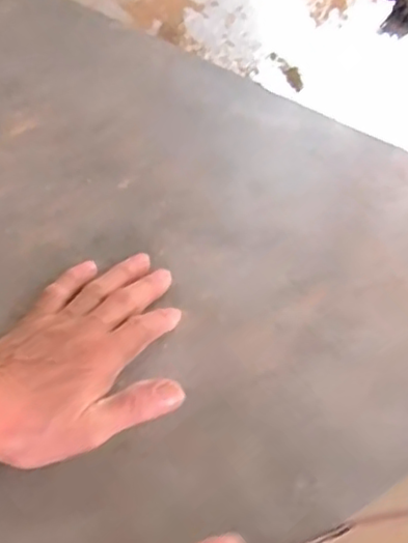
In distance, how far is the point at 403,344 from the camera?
523 mm

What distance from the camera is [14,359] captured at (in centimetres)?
42.7

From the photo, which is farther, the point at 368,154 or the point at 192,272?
the point at 368,154

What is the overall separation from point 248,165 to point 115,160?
10.9 centimetres

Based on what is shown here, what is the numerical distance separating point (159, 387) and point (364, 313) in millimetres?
193

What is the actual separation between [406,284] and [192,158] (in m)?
0.200

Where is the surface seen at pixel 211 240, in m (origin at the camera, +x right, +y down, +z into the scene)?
(0.006, -0.024, 0.535)

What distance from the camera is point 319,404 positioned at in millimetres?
488

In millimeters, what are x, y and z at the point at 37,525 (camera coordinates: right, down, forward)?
(-104, 160, 427)

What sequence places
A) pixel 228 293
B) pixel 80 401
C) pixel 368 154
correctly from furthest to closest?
pixel 368 154
pixel 228 293
pixel 80 401

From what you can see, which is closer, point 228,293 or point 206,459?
point 206,459

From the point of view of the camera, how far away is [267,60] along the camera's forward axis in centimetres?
71.3

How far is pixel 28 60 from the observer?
1.889 ft

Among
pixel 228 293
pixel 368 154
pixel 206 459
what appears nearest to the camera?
pixel 206 459

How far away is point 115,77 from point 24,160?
4.39 inches

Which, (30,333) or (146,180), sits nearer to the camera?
(30,333)

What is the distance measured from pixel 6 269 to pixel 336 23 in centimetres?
47.6

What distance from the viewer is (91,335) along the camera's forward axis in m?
0.438

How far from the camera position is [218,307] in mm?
509

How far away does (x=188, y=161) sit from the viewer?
55.7 cm

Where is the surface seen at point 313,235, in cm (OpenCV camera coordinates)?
(8.7, -2.9, 55.2)

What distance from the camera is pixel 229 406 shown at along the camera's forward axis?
47.7 cm

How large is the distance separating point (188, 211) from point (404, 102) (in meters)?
0.324
